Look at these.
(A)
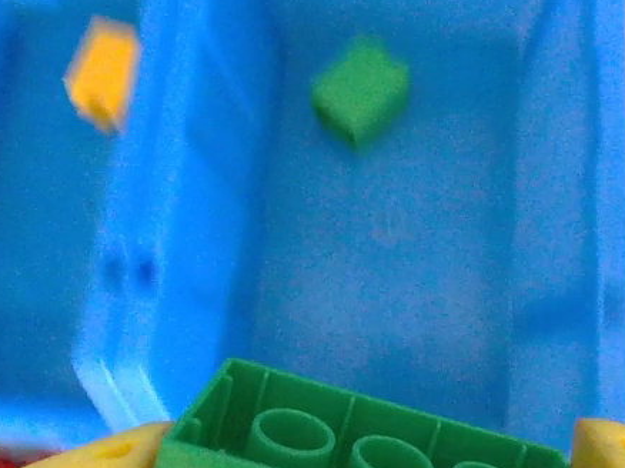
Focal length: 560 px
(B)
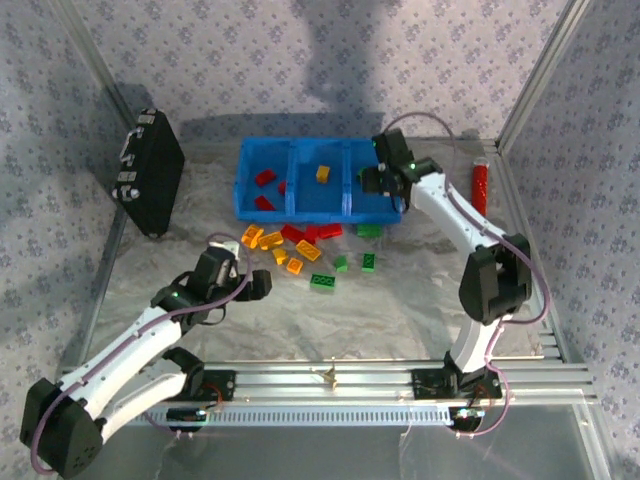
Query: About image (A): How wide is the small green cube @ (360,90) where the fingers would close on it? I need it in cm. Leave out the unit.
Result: 4.8
